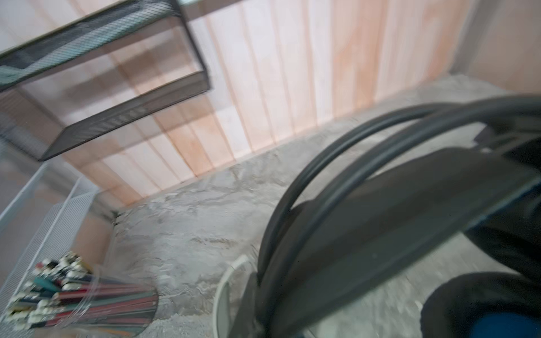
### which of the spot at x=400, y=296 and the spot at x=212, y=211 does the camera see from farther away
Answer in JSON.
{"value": "spot at x=212, y=211"}

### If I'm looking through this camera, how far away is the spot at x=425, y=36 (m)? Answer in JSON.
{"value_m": 0.564}

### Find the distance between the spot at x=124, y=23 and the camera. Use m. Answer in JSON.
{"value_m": 0.268}

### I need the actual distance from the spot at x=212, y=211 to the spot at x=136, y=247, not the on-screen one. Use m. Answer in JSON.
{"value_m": 0.207}

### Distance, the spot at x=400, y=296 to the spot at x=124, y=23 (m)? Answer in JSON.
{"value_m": 0.563}

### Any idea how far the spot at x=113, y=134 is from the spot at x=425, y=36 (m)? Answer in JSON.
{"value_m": 0.882}

